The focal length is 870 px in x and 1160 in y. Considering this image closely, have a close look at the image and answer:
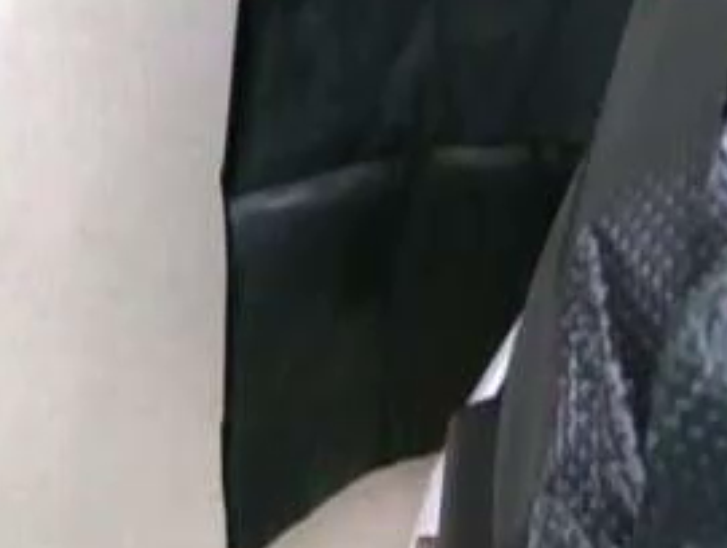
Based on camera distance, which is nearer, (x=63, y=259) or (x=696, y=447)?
(x=696, y=447)

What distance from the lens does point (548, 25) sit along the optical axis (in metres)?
0.35

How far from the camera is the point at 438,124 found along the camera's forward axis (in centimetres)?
33.8

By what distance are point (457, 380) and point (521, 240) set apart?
55 mm

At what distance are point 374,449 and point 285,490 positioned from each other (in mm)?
50

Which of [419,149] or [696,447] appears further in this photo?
[419,149]

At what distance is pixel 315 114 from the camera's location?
11.92 inches

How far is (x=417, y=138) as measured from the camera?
335 millimetres

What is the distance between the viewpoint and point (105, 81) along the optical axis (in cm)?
36.1

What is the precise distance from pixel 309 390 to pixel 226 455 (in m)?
0.04

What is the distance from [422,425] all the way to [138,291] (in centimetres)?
12.8

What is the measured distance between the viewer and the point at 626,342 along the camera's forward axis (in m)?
0.08

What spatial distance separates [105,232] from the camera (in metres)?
0.38

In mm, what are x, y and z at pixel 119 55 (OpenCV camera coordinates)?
(-92, -62, 359)

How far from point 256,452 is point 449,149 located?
11.4 centimetres

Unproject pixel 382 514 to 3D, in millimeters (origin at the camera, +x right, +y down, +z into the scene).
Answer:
(10, 91, 433)

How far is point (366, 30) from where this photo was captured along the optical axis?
12.08 inches

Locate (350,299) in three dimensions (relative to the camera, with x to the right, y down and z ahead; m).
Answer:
(-0.004, 0.008, 0.336)

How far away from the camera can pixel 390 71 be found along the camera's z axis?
1.043 feet

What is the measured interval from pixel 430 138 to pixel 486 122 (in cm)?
2.6
